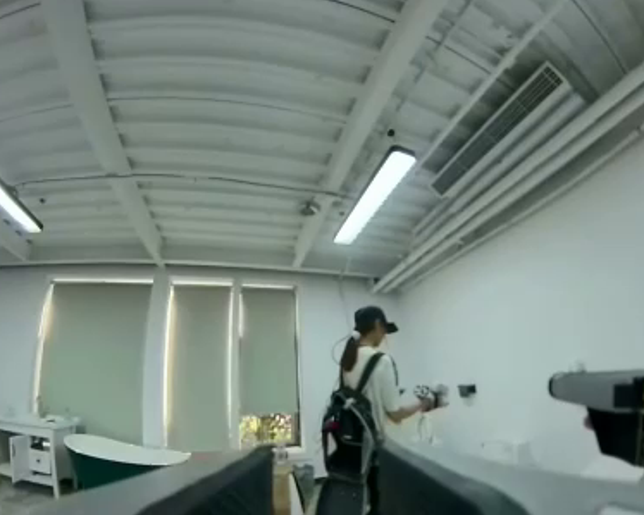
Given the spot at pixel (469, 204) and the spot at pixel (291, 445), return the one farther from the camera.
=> The spot at pixel (291, 445).
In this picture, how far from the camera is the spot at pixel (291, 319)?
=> 3.23 m.
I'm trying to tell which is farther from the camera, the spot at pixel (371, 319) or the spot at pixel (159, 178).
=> The spot at pixel (159, 178).
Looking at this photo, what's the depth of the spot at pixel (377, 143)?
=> 1.94 m.
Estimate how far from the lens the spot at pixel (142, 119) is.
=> 1.52 m.
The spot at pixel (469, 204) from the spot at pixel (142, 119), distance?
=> 2.58 m.
